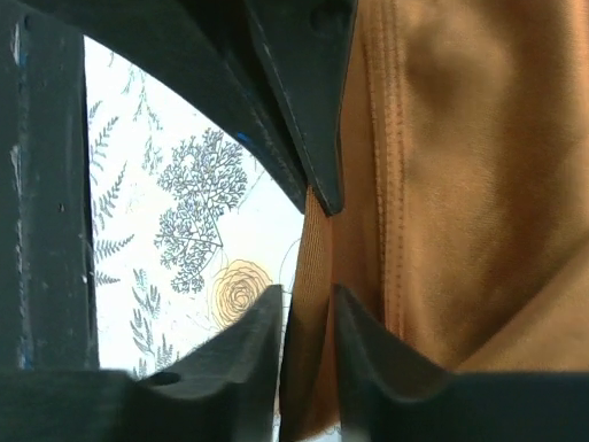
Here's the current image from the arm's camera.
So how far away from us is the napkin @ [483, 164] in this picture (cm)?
About 16.1 centimetres.
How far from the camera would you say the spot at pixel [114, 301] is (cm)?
About 26.2 centimetres.
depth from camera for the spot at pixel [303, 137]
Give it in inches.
About 4.4 inches.
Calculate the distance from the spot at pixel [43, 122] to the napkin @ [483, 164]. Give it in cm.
About 28.6 centimetres.
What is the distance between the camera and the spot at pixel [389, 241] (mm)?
About 170 millimetres.
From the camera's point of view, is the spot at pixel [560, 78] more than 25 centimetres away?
No.
